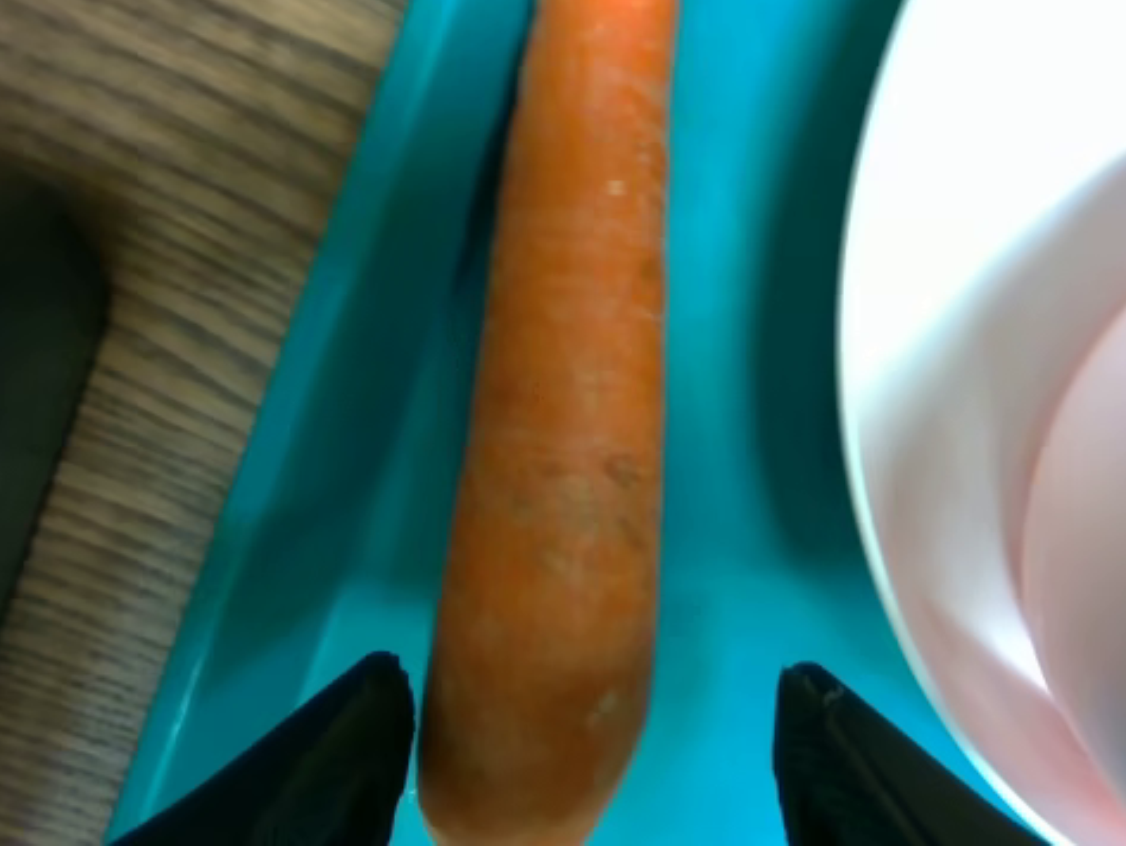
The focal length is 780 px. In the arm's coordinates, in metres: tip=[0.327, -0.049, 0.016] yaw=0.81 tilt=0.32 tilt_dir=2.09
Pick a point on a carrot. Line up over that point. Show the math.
Carrot: pixel (538, 683)
Where the gripper would land: (588, 693)
Error right in the image ~ -0.007 m
Error up in the image ~ 0.009 m
Image right, in the arm's axes = (cos(yaw), sin(yaw)) = (cos(0.81), sin(0.81)) = (0.689, 0.724)
Image up, in the arm's axes = (-sin(yaw), cos(yaw)) = (-0.724, 0.689)
Move = error right * image right + error up * image up = -0.007 * (0.689, 0.724) + 0.009 * (-0.724, 0.689) = (-0.011, 0.001) m
Goal = tip + move = (0.327, -0.049) + (-0.011, 0.001) = (0.316, -0.048) m
Length of the move = sqrt((-0.011)**2 + 0.001**2) = 0.011 m
Lined up before moving (within 0.02 m)? 0.011 < 0.02, so yes
